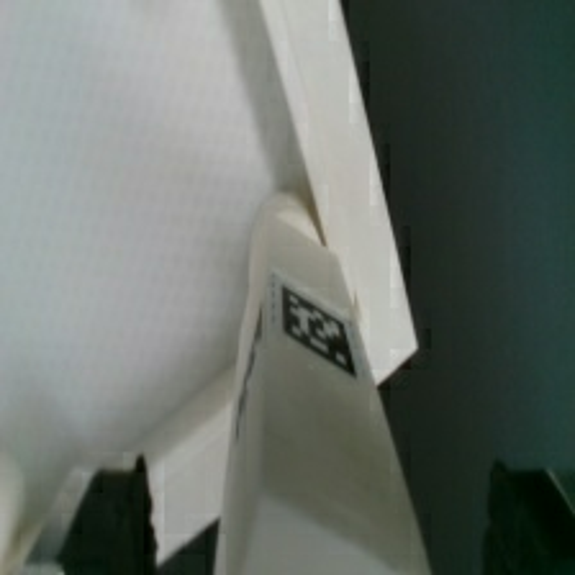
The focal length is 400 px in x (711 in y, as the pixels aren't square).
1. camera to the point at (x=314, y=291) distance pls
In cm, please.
12.4 cm.
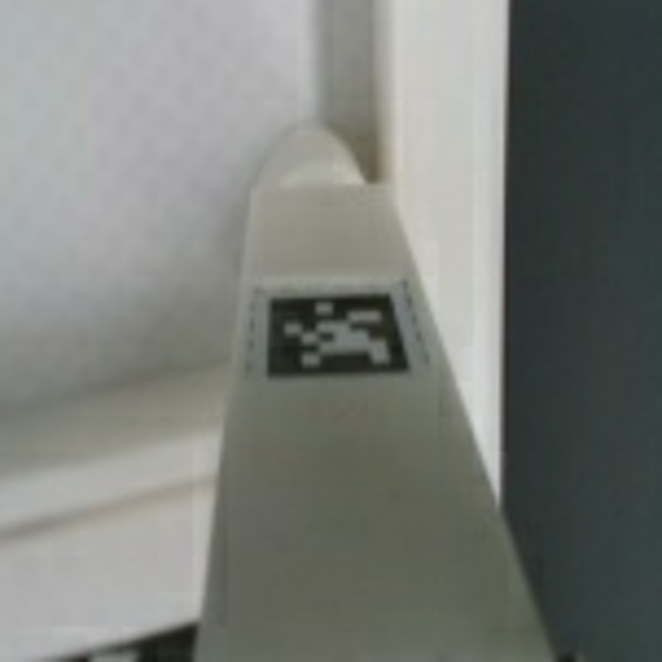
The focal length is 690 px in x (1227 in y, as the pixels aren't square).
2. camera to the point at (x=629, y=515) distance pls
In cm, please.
22.9 cm.
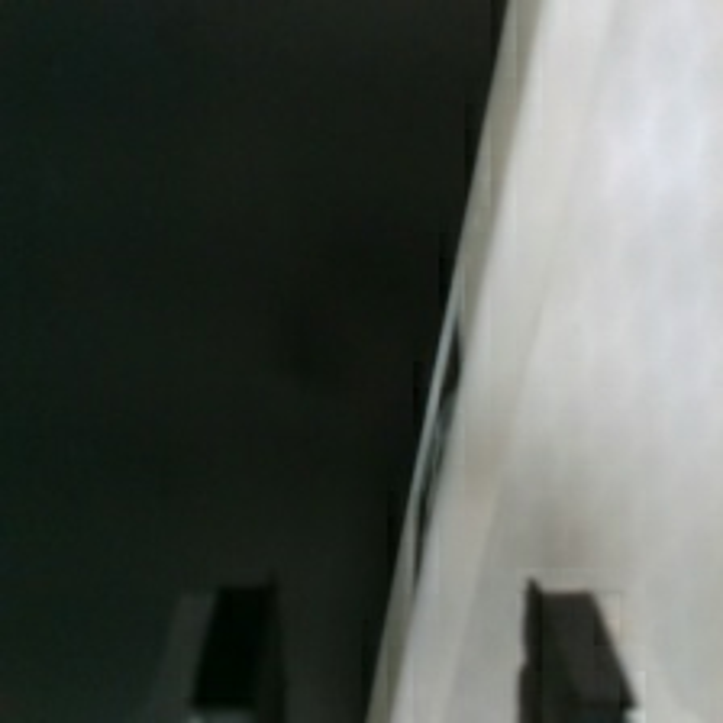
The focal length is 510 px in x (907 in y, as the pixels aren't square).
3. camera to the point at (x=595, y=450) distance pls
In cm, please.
8.8 cm.
